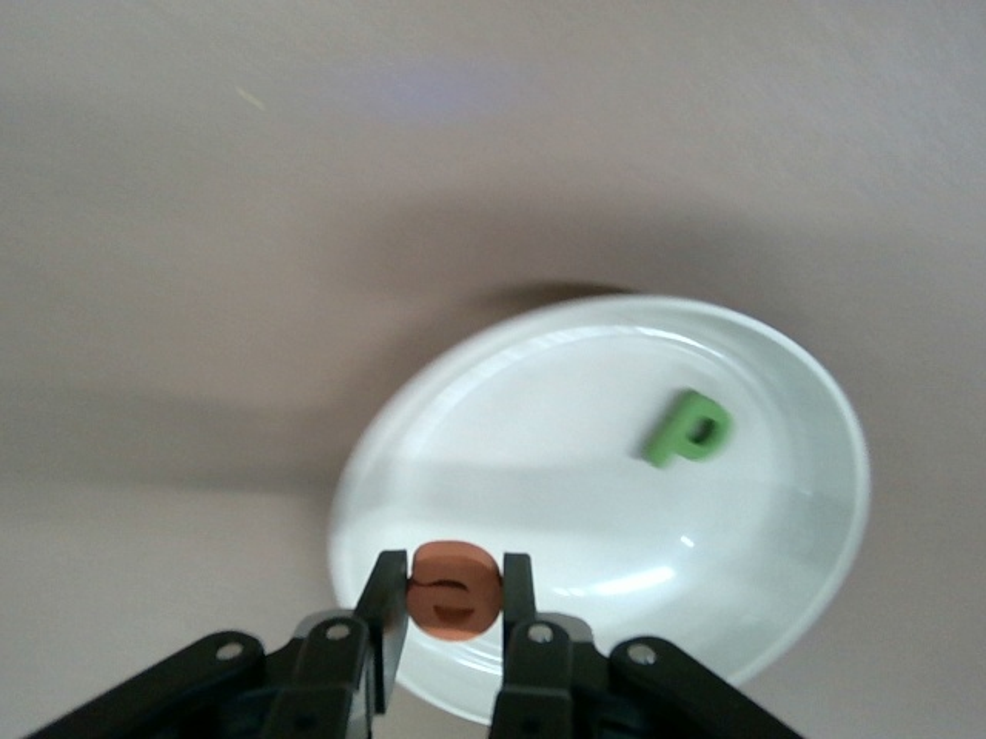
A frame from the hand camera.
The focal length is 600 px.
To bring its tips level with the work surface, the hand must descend 6.9 centimetres.
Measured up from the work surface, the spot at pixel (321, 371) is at 0.0 centimetres.
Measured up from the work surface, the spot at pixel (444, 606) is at 7.8 centimetres.
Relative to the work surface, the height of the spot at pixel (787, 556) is 1.5 centimetres.
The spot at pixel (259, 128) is 0.0 centimetres above the work surface.
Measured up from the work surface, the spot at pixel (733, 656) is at 2.0 centimetres.
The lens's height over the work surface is 19.5 centimetres.
